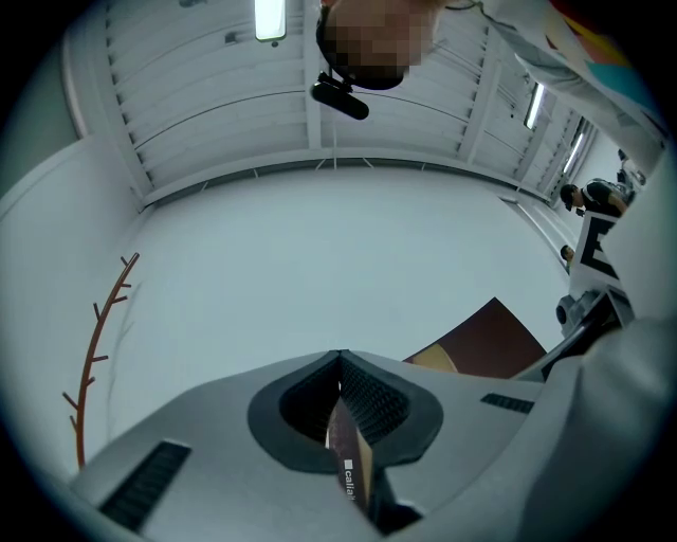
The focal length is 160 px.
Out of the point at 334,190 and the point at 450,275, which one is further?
the point at 334,190

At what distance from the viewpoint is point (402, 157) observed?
1402mm

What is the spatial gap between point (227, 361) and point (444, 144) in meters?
2.667

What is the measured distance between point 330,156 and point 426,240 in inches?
47.24

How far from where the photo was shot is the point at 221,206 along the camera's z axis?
1.019m

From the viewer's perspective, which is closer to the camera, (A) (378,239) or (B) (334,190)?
(A) (378,239)

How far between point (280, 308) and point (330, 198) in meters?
0.850

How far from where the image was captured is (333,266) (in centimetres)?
71.7

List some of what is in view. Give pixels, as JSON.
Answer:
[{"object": "book", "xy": [353, 455]}]

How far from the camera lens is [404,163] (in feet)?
5.105

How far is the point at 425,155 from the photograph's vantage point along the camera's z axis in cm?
139.4

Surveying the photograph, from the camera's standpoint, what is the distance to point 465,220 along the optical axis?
1.027m

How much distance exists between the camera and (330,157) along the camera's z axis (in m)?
1.329

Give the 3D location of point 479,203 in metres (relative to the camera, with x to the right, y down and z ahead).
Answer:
(1.395, -0.703, 1.258)

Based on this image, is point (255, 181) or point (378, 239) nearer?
point (378, 239)

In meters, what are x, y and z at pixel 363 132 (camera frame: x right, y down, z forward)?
(0.204, -1.400, 1.290)

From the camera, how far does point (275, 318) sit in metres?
0.560

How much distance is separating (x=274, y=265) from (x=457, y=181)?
214.8 cm
